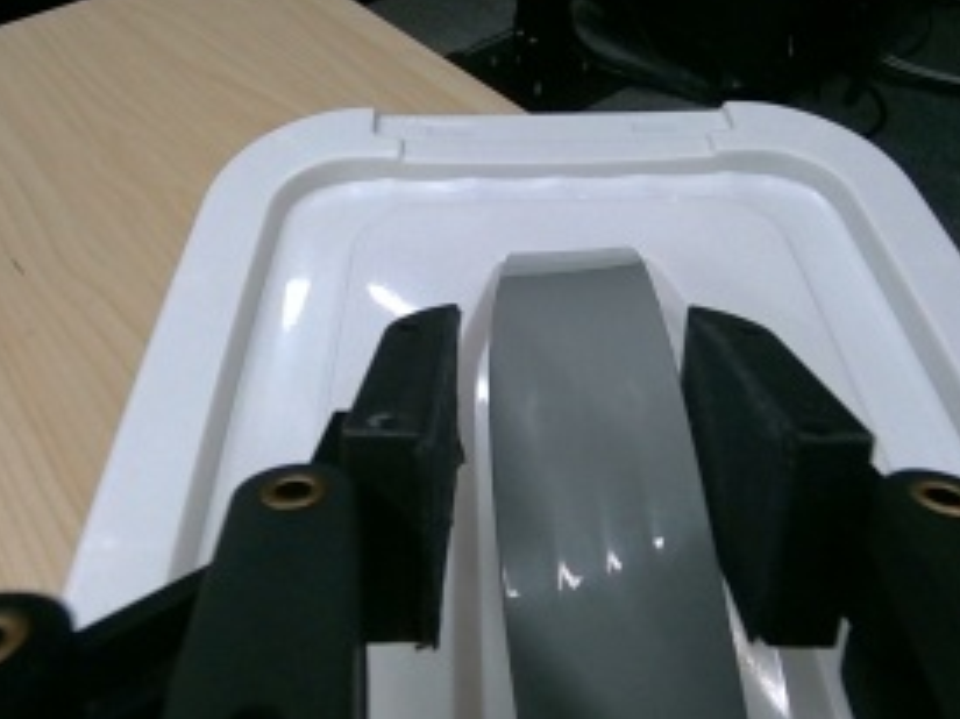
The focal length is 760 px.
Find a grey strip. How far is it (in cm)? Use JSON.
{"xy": [616, 598], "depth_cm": 7.7}
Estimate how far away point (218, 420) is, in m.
0.13
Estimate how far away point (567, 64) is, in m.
1.65
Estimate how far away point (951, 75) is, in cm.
168.0
